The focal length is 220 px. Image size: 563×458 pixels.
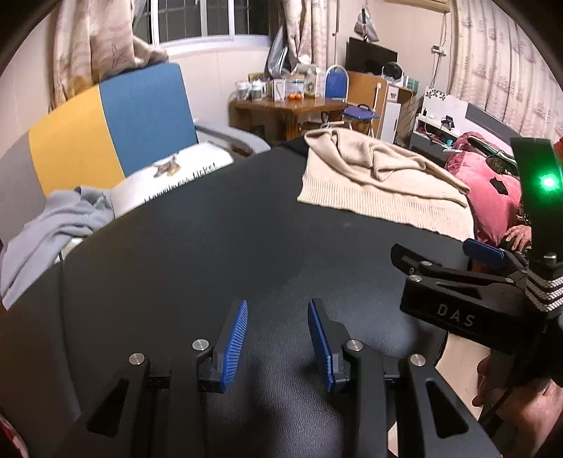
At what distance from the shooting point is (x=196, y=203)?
39.7 centimetres

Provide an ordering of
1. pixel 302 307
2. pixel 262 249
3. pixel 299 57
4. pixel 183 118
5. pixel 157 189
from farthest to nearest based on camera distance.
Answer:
pixel 299 57 > pixel 183 118 > pixel 157 189 > pixel 262 249 > pixel 302 307

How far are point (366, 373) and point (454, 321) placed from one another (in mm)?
70

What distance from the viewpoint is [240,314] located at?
0.104m

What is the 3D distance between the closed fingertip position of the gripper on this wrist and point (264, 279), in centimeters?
14.7

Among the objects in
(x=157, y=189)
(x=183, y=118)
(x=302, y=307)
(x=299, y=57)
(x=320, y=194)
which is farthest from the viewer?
(x=299, y=57)

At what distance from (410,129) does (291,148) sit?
234.4cm

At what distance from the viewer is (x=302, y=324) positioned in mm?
232

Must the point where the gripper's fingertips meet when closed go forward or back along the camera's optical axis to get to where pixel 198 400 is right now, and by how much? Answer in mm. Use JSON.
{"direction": "back", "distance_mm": 80}

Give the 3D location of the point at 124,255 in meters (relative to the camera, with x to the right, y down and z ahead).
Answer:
(-0.263, 0.019, 0.306)

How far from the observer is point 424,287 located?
98 millimetres

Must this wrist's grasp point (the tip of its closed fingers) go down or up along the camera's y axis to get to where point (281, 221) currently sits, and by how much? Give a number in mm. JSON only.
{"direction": "up", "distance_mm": 72}

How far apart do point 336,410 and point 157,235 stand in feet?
1.203

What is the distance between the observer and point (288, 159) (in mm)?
520

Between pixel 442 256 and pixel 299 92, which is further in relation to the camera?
pixel 299 92

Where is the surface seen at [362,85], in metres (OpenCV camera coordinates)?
(0.779, -1.453, 1.482)

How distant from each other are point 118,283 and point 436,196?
0.619 meters

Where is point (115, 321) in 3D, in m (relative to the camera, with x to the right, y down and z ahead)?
(-0.222, 0.106, 0.223)

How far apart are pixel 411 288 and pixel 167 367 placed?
12.7 cm

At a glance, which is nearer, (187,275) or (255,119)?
(187,275)

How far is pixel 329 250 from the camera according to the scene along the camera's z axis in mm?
309

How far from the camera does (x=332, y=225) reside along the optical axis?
34.7cm

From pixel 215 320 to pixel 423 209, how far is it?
1.383ft

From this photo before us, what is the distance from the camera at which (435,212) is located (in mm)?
353

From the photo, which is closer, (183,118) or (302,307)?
(302,307)

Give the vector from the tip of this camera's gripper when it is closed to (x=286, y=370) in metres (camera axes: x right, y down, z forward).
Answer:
(0.010, 0.094, 0.066)

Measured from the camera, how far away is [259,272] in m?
0.285
